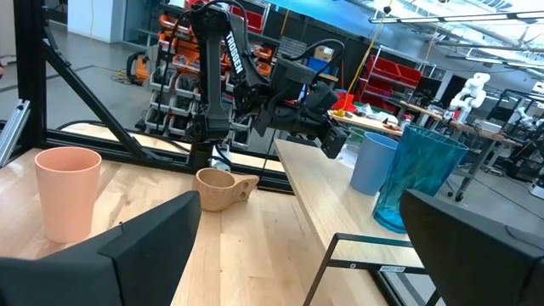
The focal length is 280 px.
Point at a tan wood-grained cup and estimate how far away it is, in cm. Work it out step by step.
Position in the image: (223, 187)
Opposite edges: (220, 210), (227, 172)
Size in pixels = √((227 - 220)² + (210 - 172)²) = 39 px
Physical size ≈ 8.6 cm
Depth = focal length · physical size / size in pixels = 280 · 8.6 / 39 = 61.7 cm
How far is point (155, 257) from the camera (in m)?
0.074
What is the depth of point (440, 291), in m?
0.085
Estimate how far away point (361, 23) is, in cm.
484.9
